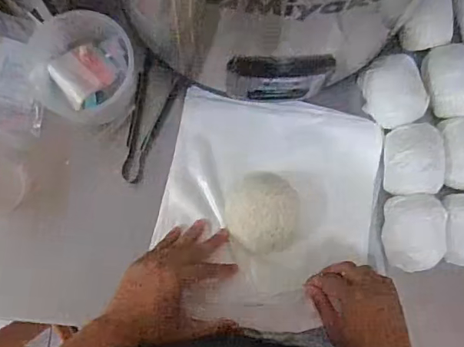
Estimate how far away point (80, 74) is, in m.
0.56
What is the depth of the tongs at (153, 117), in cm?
60.1
